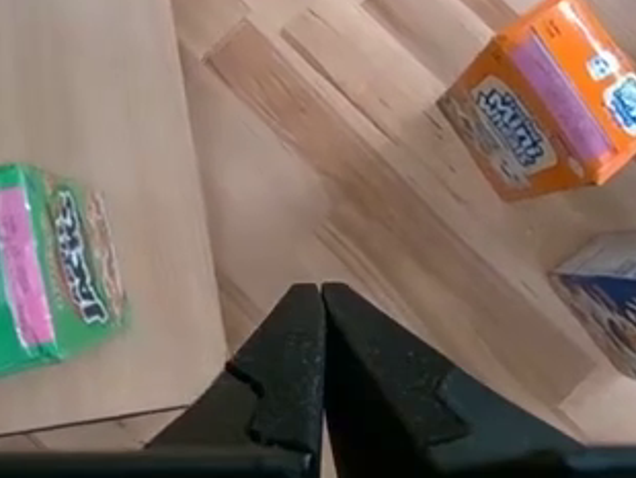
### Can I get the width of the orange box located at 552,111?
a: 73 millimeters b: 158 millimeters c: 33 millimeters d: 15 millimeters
a

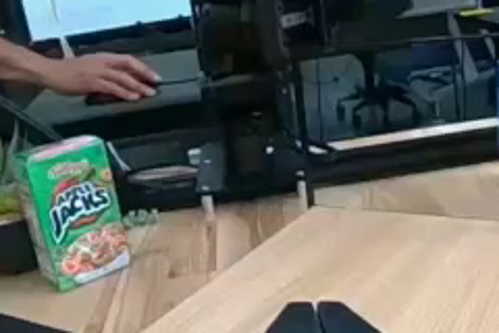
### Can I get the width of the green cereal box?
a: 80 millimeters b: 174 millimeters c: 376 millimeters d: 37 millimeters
a

